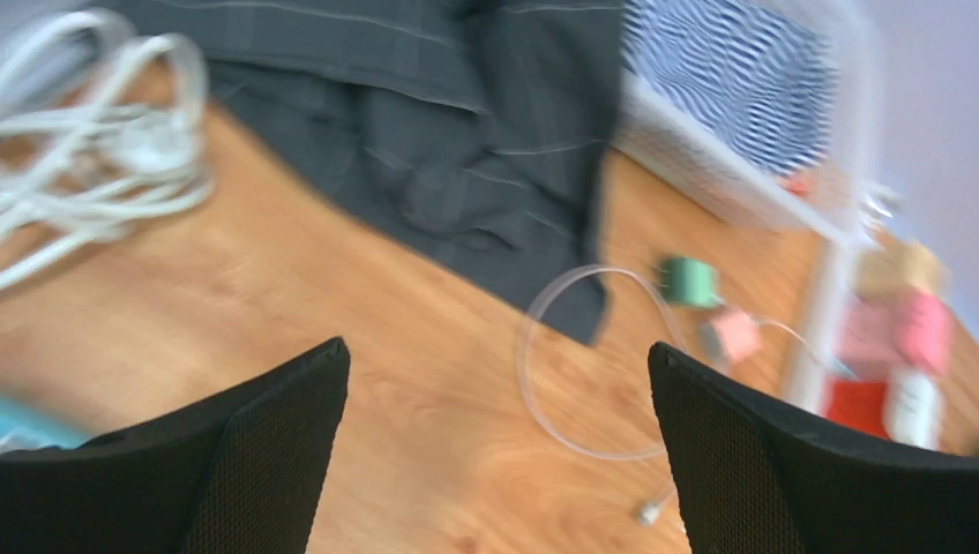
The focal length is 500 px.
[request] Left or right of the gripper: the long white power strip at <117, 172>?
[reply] left
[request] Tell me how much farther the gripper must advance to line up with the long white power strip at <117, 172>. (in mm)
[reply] 130
